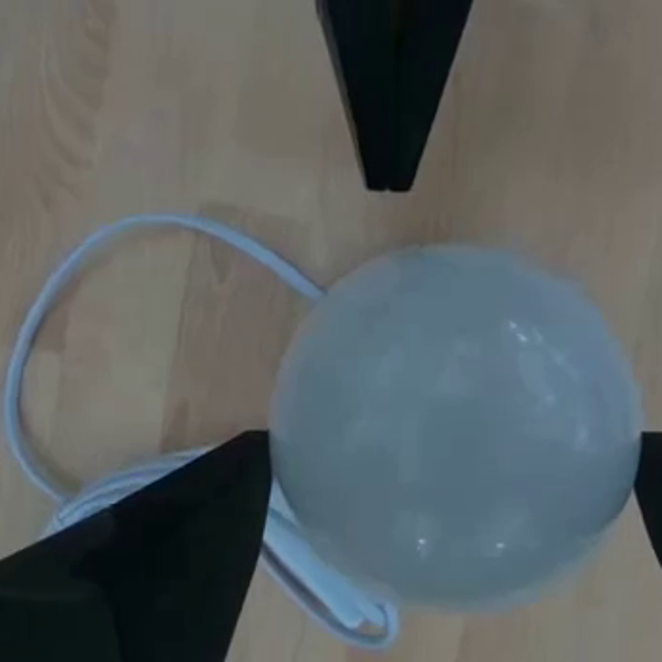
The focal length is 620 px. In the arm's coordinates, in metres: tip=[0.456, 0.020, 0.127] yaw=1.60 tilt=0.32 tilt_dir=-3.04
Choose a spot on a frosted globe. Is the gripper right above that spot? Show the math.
Frosted globe: at (455, 409)
Going straight down, the gripper lands at: (453, 452)
Gap right in the image ≈ -0.002 m
Gap up in the image ≈ 0.010 m
Image right, in the arm's axes = (cos(yaw), sin(yaw)) = (cos(1.60), sin(1.60)) = (-0.029, 1.000)
Image up, in the arm's axes = (-sin(yaw), cos(yaw)) = (-1.000, -0.029)
Move = gap right · image right + gap up · image up = -0.002 · (-0.029, 1.000) + 0.010 · (-1.000, -0.029) = (-0.010, -0.002) m
Target = tip + move = (0.456, 0.020) + (-0.010, -0.002) = (0.446, 0.018) m
Distance to move = √((-0.010)² + (-0.002)²) = 0.010 m
Lined up (within 0.02 m)? 0.010 < 0.02, so yes
